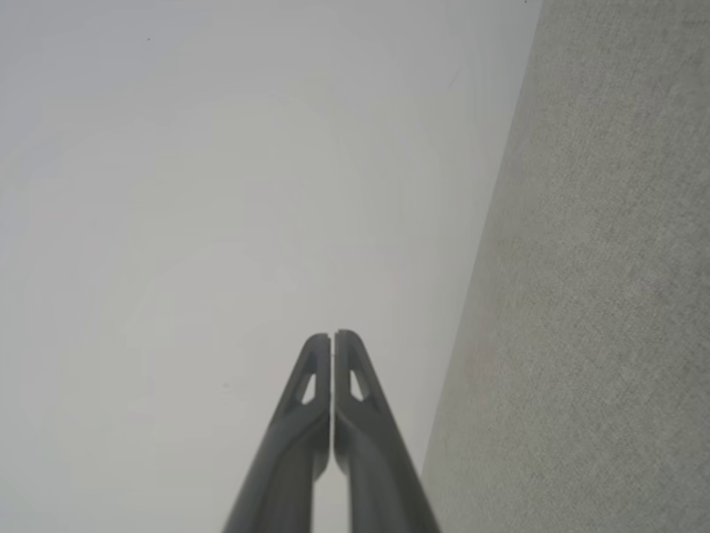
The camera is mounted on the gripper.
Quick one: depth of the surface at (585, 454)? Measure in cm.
22.7 cm

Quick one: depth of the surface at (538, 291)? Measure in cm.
28.6 cm

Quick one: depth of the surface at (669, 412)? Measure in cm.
17.7 cm

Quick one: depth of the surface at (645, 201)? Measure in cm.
19.5 cm

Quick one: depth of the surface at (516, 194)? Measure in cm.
33.4 cm

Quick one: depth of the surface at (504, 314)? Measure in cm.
33.6 cm

